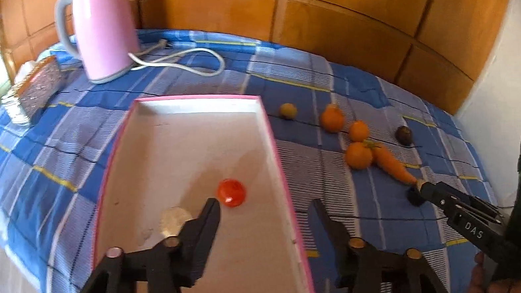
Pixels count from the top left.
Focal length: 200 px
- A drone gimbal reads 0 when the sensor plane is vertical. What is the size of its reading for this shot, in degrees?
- 49 degrees
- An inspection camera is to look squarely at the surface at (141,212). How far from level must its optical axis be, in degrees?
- 89 degrees
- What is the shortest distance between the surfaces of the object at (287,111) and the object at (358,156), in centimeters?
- 9 cm
